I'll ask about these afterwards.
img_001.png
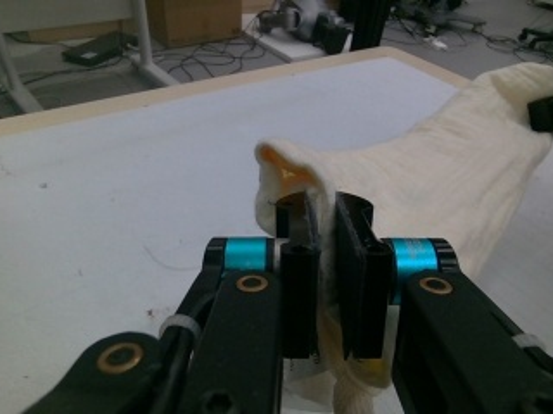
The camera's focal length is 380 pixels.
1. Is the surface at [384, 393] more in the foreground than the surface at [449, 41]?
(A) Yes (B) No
(A)
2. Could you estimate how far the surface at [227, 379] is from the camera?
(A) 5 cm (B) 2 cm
(A)
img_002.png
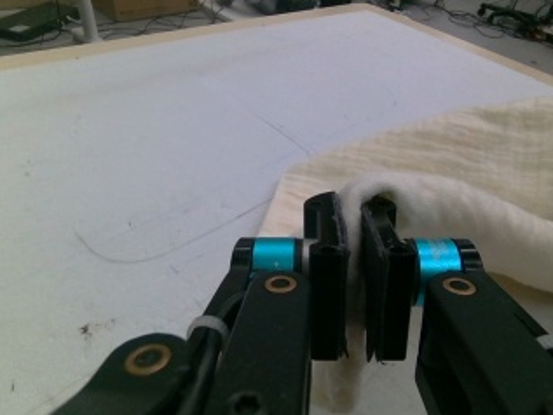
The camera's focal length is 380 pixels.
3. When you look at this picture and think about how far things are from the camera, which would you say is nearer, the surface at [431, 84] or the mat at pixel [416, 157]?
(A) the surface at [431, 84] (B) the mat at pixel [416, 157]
(B)
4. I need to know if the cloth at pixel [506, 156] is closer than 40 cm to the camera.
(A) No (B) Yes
(B)
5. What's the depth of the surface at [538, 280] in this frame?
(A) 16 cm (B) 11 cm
(A)
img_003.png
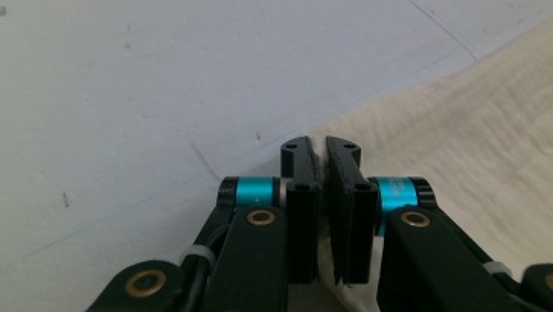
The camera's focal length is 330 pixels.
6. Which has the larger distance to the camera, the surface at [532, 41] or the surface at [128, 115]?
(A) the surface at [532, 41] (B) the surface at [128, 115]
(A)
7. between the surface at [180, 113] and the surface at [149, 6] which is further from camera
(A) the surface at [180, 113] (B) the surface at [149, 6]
(B)
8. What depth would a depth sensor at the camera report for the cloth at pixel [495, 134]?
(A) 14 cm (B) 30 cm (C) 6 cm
(A)
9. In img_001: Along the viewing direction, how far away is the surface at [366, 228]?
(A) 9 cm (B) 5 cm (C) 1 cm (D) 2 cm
(A)
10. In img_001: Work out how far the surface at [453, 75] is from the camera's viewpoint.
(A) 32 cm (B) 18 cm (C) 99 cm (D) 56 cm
(D)
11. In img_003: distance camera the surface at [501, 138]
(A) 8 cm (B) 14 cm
(B)
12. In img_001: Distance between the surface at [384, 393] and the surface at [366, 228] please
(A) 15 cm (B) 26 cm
(A)
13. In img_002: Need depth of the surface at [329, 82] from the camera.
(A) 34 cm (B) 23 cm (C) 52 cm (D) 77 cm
(A)
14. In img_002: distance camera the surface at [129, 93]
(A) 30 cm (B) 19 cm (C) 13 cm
(A)
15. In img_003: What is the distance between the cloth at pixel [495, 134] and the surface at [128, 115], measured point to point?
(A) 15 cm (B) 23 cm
(A)
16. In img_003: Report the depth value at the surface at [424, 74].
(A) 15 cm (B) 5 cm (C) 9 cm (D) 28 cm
(A)
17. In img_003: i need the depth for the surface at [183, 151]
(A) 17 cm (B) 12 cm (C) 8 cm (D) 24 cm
(B)
